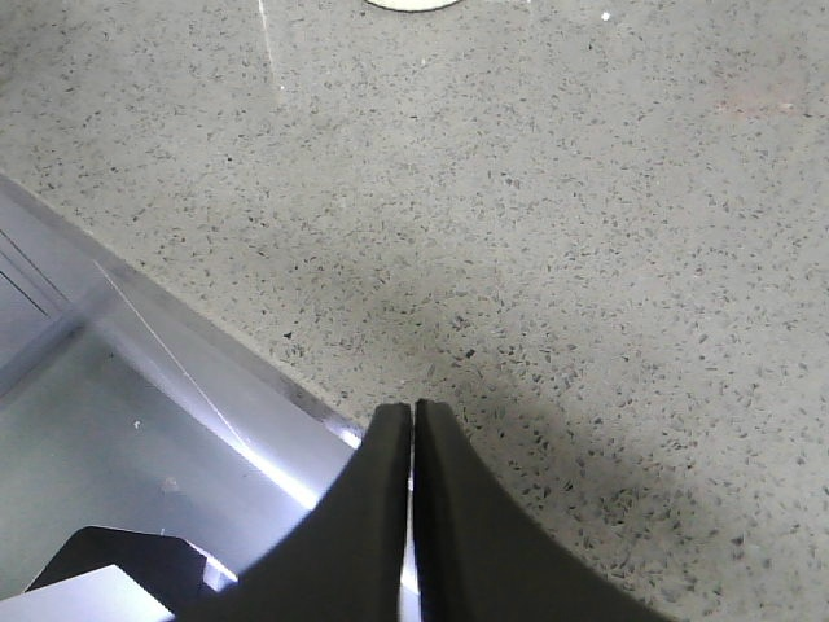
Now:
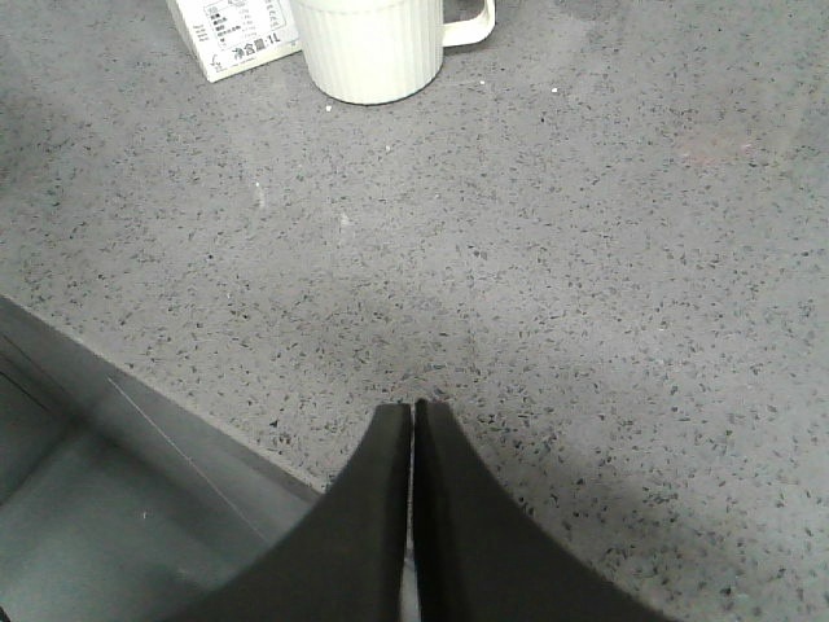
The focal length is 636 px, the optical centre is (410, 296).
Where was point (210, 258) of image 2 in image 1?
[229, 161]
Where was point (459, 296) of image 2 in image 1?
[487, 223]
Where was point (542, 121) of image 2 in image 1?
[589, 48]
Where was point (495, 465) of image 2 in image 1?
[512, 397]
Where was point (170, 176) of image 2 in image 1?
[191, 71]
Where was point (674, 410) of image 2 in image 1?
[701, 358]
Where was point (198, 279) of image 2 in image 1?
[216, 181]
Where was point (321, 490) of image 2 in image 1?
[333, 405]
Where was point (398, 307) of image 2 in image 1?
[423, 230]
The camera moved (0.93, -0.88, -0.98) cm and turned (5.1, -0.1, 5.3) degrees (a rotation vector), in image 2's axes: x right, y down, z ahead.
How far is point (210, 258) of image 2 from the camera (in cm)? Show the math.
Same point in image 1: (229, 161)
Lens distortion: small
Corrected for the turn = (229, 161) rotated by (-5.1, 0.1, -5.3) degrees = (224, 236)
Disparity in y = 236 - 258 = -22 px
Pixels from centre = 236 - 296 = -60 px
Depth = (focal length * move down - pixels from centre * move ahead) / disparity = (636 * (-0.88) - (-60) * (-0.98)) / (-22) = (-559.68 - 58.8) / (-22) = -618.48 / (-22) = 28.1 cm
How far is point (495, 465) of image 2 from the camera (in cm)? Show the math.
Same point in image 1: (512, 397)
Lens distortion: small
Corrected for the turn = (512, 397) rotated by (-5.1, 0.1, -5.3) degrees = (527, 446)
Disparity in x = 527 - 495 = 32 px
Pixels from centre = 527 - 410 = 117 px
Depth = (focal length * move right - pixels from centre * move ahead) / disparity = (636 * 0.93 - 117 * (-0.98)) / 32 = (591.48 - (-114.66)) / 32 = 706.14 / 32 = 22.1 cm
